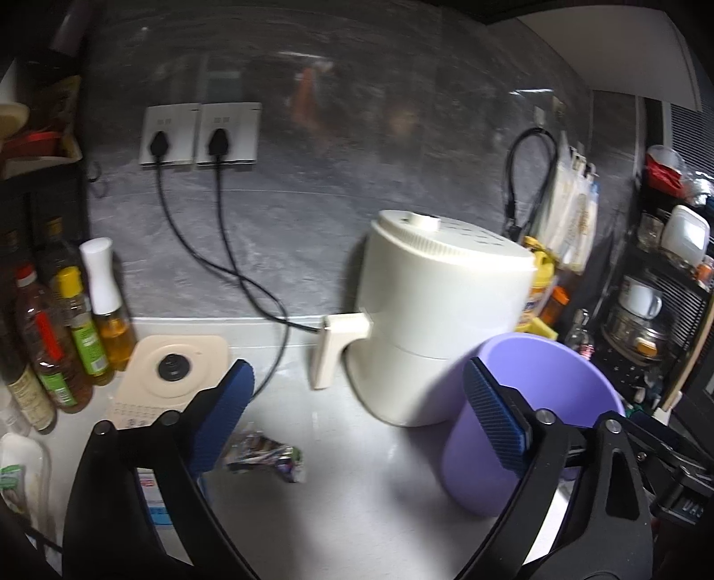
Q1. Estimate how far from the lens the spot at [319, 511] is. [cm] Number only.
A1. 21.9

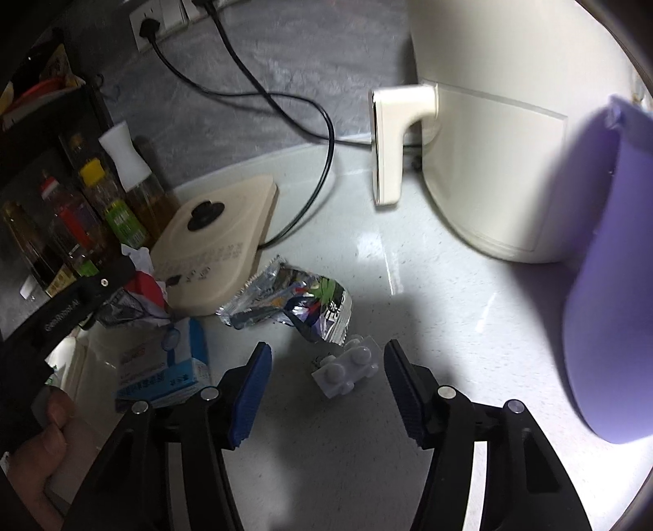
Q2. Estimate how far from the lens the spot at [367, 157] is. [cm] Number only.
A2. 31.9

